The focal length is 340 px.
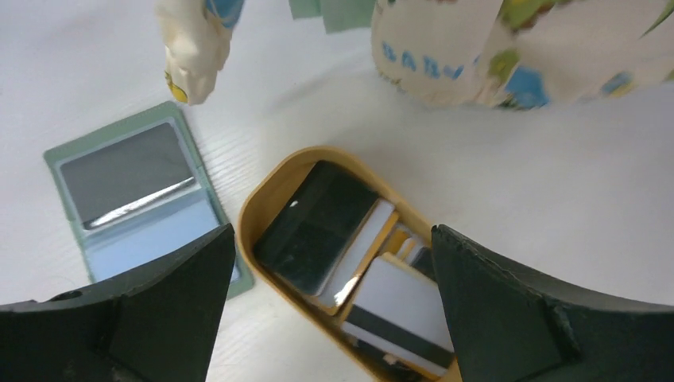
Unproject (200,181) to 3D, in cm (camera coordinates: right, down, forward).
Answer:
(-10.4, -0.9, 26.5)

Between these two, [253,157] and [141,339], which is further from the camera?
[253,157]

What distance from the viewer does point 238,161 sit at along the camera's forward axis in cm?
27.4

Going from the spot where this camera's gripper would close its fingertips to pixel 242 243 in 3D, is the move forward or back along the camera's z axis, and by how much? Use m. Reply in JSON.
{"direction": "forward", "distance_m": 0.075}

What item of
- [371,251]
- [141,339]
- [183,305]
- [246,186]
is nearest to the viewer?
[141,339]

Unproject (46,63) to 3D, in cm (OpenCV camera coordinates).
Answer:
(-23.3, -10.4, 27.5)

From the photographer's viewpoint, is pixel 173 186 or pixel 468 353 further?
pixel 173 186

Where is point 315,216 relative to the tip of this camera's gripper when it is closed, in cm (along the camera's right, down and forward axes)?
(-1.2, 0.1, 9.5)

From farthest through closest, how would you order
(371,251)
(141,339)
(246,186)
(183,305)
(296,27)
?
(296,27) > (246,186) > (371,251) > (183,305) > (141,339)

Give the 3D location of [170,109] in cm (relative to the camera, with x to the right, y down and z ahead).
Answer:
(-13.1, -6.6, 27.1)

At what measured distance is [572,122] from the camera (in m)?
0.307

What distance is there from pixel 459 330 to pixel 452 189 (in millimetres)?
187

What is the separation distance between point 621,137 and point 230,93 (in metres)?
0.348

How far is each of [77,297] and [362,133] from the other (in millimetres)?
240

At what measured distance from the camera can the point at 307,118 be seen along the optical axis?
0.939ft

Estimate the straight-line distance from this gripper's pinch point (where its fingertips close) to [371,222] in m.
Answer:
0.100

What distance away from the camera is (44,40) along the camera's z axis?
0.278 m

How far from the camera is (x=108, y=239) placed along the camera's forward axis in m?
0.249

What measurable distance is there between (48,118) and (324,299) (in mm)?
255

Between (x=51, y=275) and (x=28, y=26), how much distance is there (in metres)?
0.203

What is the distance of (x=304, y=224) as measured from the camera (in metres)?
0.243

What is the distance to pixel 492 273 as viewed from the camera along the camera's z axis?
0.092m

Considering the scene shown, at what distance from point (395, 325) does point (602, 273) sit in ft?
0.622

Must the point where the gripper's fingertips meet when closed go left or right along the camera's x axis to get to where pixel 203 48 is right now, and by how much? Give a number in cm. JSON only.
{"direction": "left", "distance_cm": 5.0}

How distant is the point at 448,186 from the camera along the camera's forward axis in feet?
0.940

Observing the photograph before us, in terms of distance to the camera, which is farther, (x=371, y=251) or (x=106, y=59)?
(x=106, y=59)

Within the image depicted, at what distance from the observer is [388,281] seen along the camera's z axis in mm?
238
